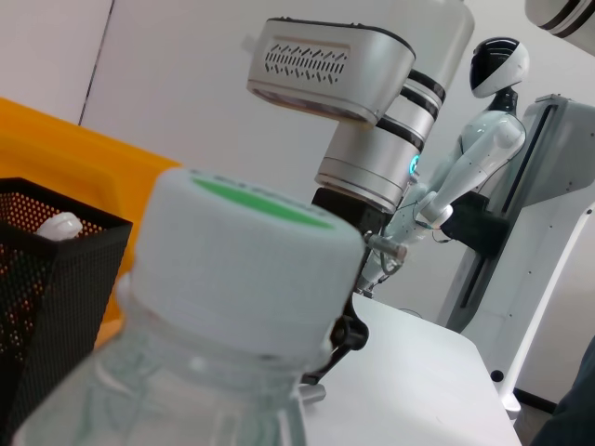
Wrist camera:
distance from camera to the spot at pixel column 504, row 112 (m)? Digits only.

1.902

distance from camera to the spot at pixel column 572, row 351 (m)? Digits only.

2.841

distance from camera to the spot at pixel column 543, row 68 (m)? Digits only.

2.495

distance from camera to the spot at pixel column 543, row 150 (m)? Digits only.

1.915

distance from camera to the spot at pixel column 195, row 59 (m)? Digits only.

0.789

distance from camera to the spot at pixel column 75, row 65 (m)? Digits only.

0.751

